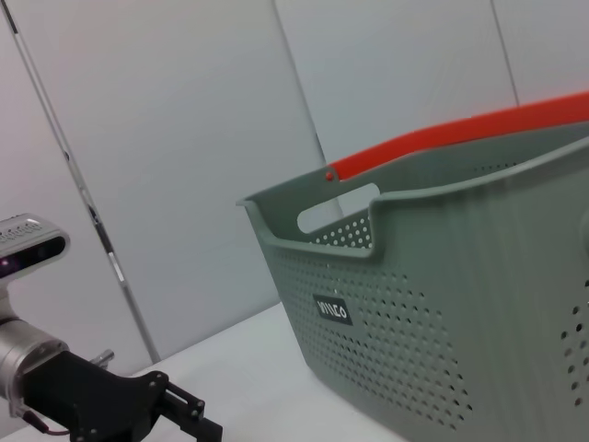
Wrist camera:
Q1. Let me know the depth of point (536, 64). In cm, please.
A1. 52.8 cm

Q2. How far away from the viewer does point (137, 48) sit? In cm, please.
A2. 78.7 cm

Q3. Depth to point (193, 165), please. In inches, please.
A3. 32.6 in

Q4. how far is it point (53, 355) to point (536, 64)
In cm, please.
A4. 49.6 cm

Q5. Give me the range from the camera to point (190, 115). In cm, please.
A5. 82.1 cm

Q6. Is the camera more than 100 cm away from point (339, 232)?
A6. No

